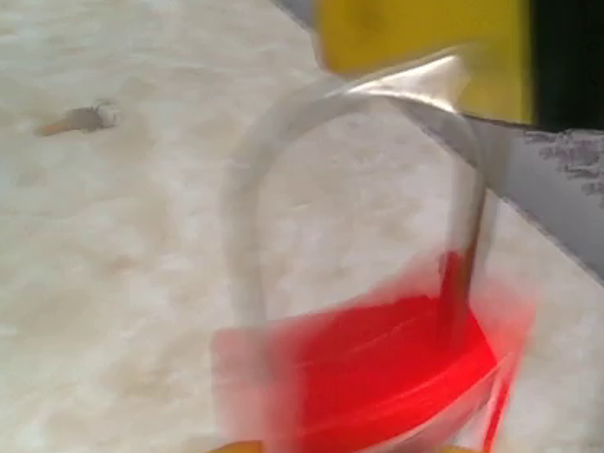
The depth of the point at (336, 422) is 8.0 cm.
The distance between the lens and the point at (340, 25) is 12.8 cm.
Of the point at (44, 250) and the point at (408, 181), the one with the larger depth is the point at (408, 181).
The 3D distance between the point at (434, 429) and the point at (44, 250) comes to 37.4 cm.
